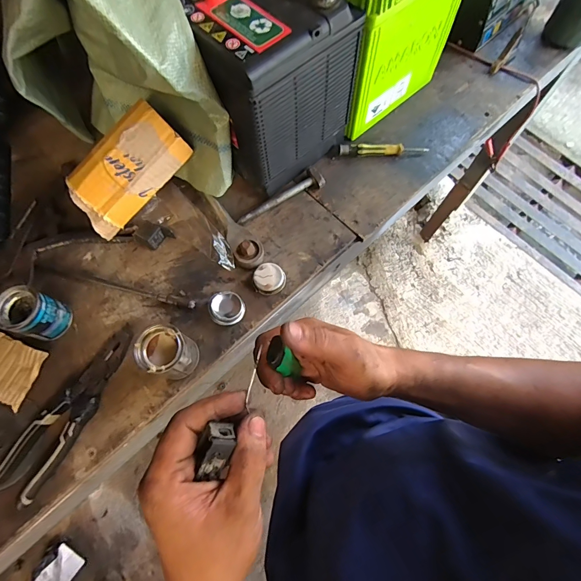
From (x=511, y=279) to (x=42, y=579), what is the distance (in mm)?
1973

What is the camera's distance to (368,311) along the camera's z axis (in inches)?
58.71

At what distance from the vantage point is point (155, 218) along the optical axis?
51.2 centimetres

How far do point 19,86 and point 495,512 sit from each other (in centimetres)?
60.9

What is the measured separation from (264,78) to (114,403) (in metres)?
0.40

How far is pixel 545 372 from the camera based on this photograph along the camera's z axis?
313mm

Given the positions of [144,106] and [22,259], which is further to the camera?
[22,259]

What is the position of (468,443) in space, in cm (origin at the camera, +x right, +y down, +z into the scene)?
(18.3, 15.7, 35.2)

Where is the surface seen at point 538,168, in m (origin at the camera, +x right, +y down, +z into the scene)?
(1.074, -0.529, 1.488)

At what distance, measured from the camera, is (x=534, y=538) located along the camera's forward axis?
0.19m

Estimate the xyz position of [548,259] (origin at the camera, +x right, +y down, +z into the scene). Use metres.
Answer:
(1.000, -0.120, 1.334)

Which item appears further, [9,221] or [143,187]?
[9,221]

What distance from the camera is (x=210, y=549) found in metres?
0.20

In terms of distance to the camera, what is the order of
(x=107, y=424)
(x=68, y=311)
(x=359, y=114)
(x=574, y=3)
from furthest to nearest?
1. (x=574, y=3)
2. (x=359, y=114)
3. (x=68, y=311)
4. (x=107, y=424)

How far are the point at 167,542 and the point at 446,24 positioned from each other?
0.68 meters

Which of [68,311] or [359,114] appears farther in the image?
[359,114]

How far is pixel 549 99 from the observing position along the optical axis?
156.9 cm

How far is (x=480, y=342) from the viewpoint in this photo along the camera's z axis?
135.2cm

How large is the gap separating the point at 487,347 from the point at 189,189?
4.255 ft

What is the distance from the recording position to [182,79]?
0.36 metres

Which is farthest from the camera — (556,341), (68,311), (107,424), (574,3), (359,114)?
(556,341)

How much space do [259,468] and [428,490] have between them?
16.2 centimetres

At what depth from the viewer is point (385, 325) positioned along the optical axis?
1463 millimetres
